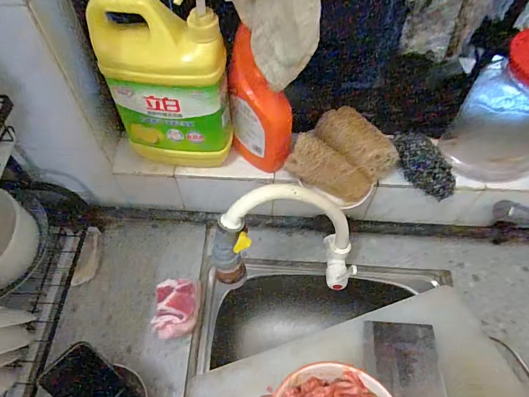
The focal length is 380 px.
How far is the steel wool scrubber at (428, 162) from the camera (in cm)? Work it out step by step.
Edges: (399, 133), (444, 199)
Actual span ≈ 10.9 cm
Span in pixels = √((444 − 399)² + (199 − 133)²) = 80 px
Distance = focal length × actual span ÷ span in pixels = 380 × 10.9 ÷ 80 = 51.8 cm
